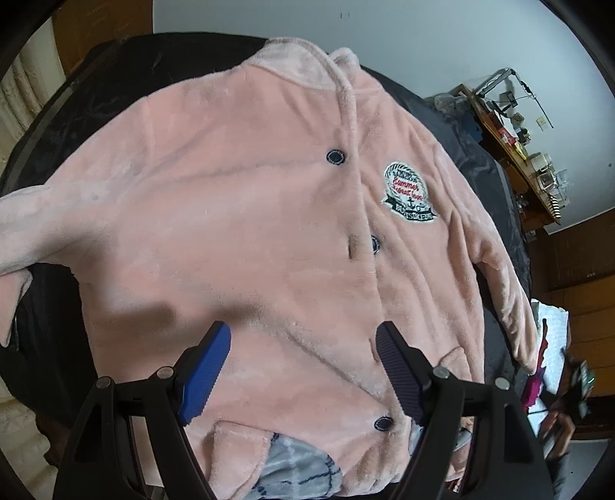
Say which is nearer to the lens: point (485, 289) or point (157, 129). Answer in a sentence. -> In this photo, of point (485, 289) and point (157, 129), the one closer to the camera is point (157, 129).
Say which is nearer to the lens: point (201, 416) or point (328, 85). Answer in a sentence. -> In this photo, of point (201, 416) and point (328, 85), the one closer to the camera is point (201, 416).
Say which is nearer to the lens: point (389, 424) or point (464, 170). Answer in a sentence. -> In this photo, of point (389, 424) and point (464, 170), the one closer to the camera is point (389, 424).
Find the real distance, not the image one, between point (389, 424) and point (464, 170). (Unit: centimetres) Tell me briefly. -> From point (389, 424) to point (464, 170) it is 43.9 cm.
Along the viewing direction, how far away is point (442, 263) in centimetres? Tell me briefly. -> From the lens, point (442, 263) is about 25.5 cm away.
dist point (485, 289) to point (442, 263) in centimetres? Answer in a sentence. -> Point (442, 263) lies at a distance from point (485, 289) of about 13.1 cm.
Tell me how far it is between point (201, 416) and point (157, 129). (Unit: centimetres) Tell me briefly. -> The Euclidean distance from point (201, 416) to point (157, 129) measures 26.0 cm.
